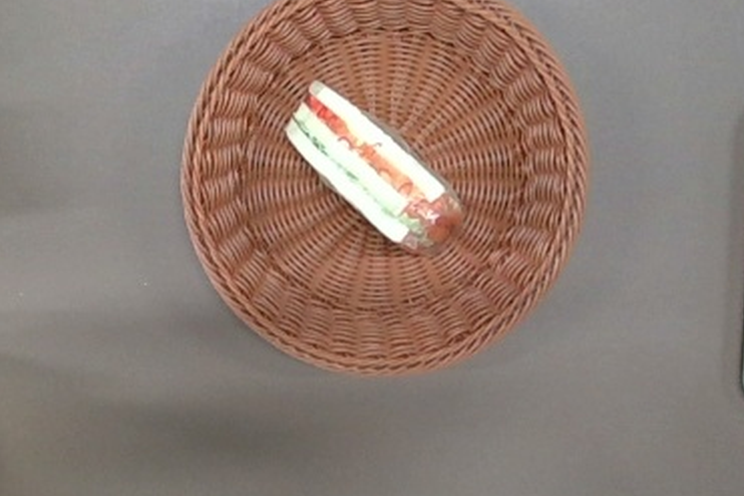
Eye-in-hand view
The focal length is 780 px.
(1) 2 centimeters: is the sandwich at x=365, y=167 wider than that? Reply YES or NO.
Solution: YES.
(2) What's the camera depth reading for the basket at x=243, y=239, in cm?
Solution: 60.5
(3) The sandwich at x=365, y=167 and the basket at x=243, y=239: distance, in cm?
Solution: 13.2
